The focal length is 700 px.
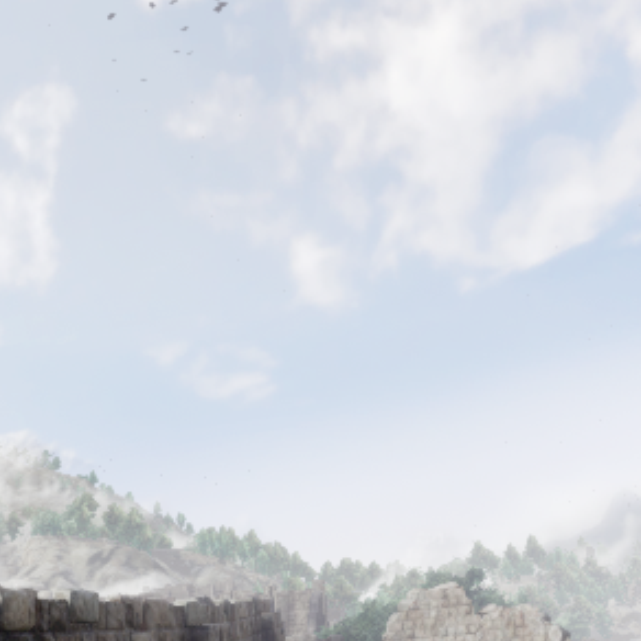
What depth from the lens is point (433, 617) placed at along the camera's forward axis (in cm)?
2043

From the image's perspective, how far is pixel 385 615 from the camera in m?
40.7

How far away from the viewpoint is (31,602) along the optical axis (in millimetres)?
6874

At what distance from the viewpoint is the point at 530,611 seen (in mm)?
20161

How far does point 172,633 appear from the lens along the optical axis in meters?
10.7

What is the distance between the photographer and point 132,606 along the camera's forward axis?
9.50 meters

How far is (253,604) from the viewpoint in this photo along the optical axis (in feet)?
53.0

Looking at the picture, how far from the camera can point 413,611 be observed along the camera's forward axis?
67.5 feet

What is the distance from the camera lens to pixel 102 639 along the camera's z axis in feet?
27.7
